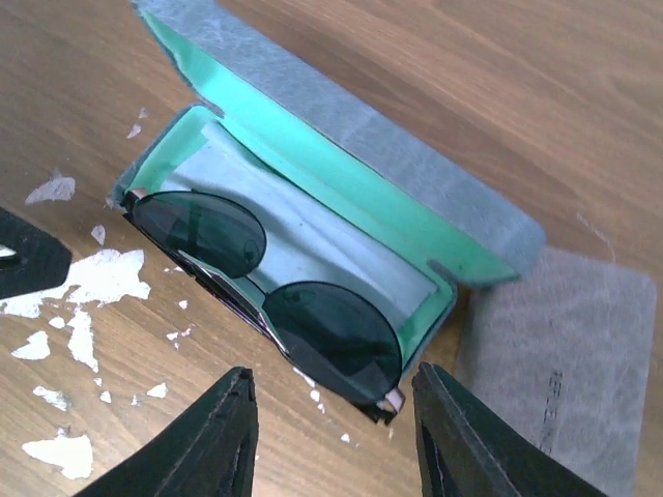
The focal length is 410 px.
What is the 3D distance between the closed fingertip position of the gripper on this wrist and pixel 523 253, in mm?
69

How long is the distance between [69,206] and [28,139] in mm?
47

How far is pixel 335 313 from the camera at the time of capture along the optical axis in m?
0.17

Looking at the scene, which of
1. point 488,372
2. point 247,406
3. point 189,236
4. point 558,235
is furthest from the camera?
point 558,235

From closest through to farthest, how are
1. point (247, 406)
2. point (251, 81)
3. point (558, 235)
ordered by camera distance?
point (247, 406) < point (251, 81) < point (558, 235)

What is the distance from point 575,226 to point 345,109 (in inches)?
5.69

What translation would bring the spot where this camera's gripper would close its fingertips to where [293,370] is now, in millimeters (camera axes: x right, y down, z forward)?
(-19, 24, 96)

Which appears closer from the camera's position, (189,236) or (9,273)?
(9,273)

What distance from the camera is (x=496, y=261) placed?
0.401 feet

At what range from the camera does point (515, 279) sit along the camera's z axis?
12.7 cm

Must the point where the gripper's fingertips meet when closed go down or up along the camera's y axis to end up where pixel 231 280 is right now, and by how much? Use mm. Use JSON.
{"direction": "up", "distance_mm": 21}

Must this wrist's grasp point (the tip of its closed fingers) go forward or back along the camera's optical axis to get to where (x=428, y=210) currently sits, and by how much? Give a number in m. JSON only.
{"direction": "forward", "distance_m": 0.027}

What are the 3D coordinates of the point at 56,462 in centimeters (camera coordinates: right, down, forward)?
(-12.8, 9.8, 18.6)

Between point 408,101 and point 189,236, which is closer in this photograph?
point 189,236

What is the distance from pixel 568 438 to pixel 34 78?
0.31m

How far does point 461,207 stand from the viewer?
4.72 inches

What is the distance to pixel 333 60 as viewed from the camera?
0.22 metres

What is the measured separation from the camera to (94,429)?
188mm

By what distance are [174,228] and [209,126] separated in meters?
0.06

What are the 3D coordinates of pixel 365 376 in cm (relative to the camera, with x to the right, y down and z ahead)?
(1.3, 5.0, 16.0)

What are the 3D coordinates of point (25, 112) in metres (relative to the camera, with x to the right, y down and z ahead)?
(-0.169, -0.076, 0.220)

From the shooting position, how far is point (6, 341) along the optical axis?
0.20 metres

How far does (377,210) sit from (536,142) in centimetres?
10.1

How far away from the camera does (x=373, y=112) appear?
0.12 metres

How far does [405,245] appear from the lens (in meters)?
0.18

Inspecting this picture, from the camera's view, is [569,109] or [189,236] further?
[569,109]

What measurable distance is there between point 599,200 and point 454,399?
0.18 metres
